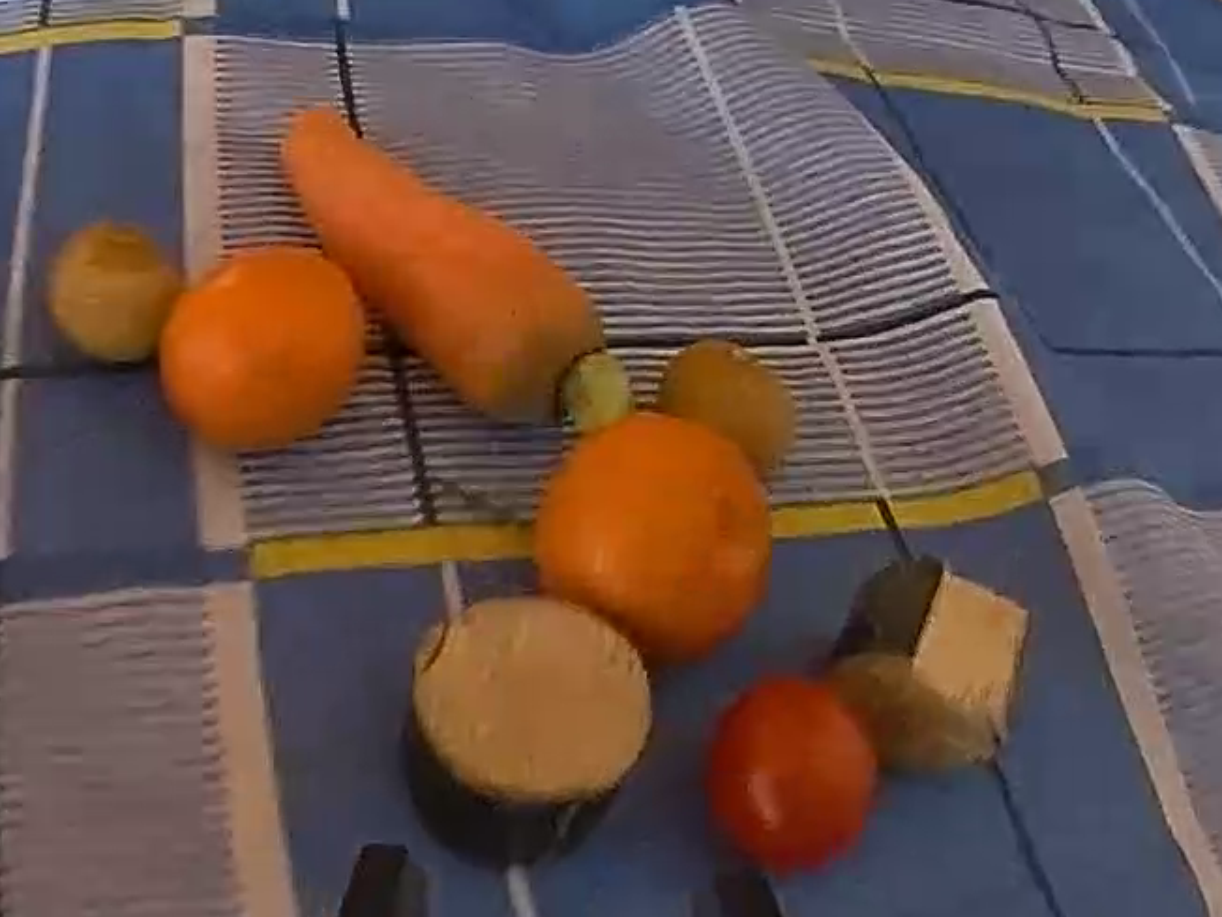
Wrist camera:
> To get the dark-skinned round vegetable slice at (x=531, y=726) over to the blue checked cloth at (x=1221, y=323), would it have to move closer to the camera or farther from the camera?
farther
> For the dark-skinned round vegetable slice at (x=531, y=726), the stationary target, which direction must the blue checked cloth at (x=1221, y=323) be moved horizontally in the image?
left
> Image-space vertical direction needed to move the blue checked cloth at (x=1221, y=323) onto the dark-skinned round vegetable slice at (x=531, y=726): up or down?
down
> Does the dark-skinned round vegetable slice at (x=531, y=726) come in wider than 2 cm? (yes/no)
Yes
